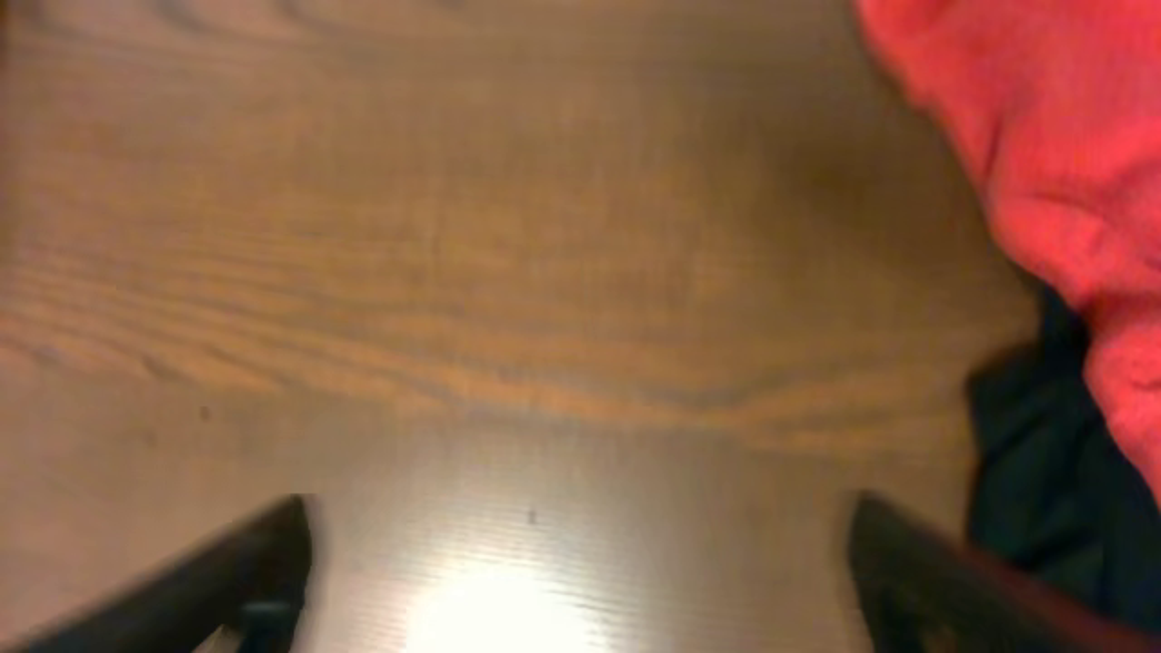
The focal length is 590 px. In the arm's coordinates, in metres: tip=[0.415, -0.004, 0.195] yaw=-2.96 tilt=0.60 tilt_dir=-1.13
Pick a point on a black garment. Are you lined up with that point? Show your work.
Black garment: at (1062, 516)
Where the gripper would land if lowered vertically: (646, 453)
Gap right in the picture: about 0.175 m
Gap up in the picture: about -0.022 m
Picture right, in the arm's axes = (cos(yaw), sin(yaw)) = (cos(-2.96), sin(-2.96)) = (-0.984, -0.181)
Picture up, in the arm's axes = (-sin(yaw), cos(yaw)) = (0.181, -0.984)
Move = gap right * picture right + gap up * picture up = 0.175 * (-0.984, -0.181) + (-0.022) * (0.181, -0.984) = (-0.176, -0.010) m
New position = tip + move = (0.415, -0.004) + (-0.176, -0.010) = (0.239, -0.014) m
Distance to move = sqrt((-0.176)^2 + (-0.010)^2) = 0.176 m
Lined up (within 0.02 m)? 0.176 >= 0.02, so no
